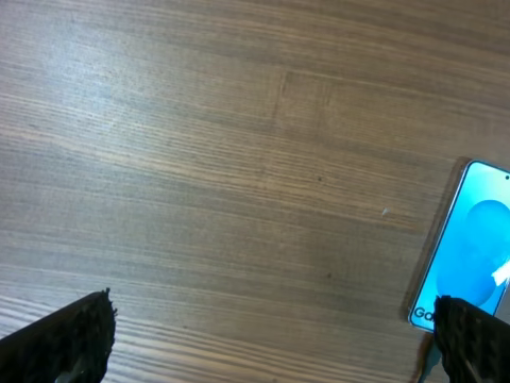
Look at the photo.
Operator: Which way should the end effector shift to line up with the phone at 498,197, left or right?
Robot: Hmm, right.
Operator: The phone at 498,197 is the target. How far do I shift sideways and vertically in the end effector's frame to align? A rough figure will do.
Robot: Go 18 cm to the right and 5 cm down.
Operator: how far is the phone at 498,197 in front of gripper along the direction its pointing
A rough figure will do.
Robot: 18 cm.
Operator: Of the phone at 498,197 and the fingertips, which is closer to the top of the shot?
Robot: The phone at 498,197 is closer to the top edge than the fingertips.
